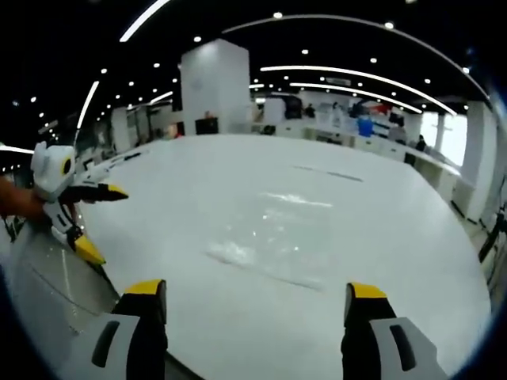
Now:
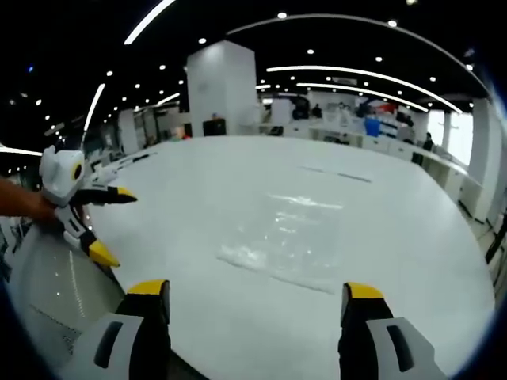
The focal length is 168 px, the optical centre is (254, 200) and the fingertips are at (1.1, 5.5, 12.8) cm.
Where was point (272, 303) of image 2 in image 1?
[262, 300]
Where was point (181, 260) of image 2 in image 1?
[172, 258]
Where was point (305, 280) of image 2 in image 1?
[294, 277]
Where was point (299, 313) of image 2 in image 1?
[289, 310]
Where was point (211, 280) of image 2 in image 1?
[201, 277]
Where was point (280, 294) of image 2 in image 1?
[270, 291]
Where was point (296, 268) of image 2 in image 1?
[285, 265]
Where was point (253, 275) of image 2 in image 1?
[243, 272]
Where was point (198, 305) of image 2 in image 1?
[189, 302]
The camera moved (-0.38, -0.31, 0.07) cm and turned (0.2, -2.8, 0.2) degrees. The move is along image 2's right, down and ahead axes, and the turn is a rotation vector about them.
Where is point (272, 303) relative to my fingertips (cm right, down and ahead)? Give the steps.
Match in image 1: (262, 300)
Lens distortion: too large to triangulate
Estimated depth ≈ 16.7 cm
Right of the camera ≈ 2.2 cm
Down from the camera ≈ 11.9 cm
Offset = (right, down, depth) − fingertips = (2.2, 11.9, 16.7) − (1.1, 5.5, 12.8) = (1.1, 6.4, 3.9) cm
Would the fingertips close on that exact spot? no
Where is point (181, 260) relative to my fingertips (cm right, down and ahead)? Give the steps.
Match in image 1: (172, 258)
Lens distortion: too large to triangulate
Estimated depth ≈ 22.5 cm
Right of the camera ≈ -10.9 cm
Down from the camera ≈ 9.1 cm
Offset = (right, down, depth) − fingertips = (-10.9, 9.1, 22.5) − (1.1, 5.5, 12.8) = (-12.0, 3.6, 9.7) cm
Would the fingertips close on that exact spot? no
